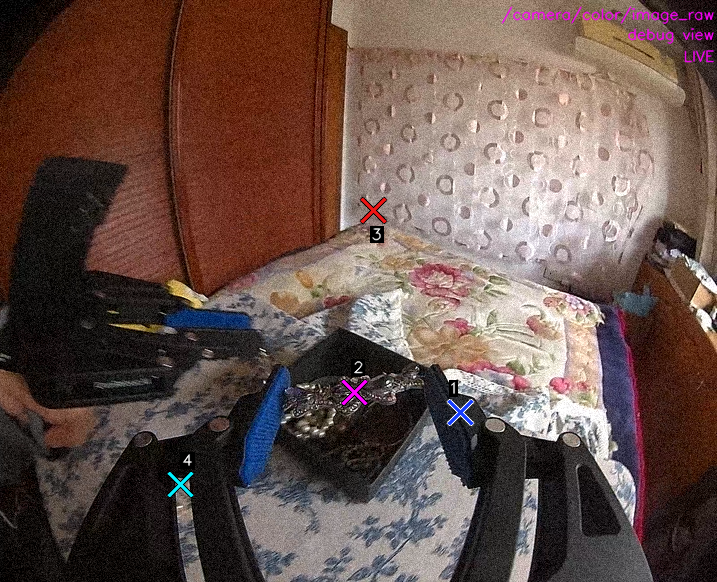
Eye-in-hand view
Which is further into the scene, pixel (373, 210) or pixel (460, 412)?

pixel (373, 210)

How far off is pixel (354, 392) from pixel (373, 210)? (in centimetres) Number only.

226.1

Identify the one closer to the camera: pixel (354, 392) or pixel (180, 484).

pixel (354, 392)

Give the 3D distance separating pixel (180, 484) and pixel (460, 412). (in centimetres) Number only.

25.9

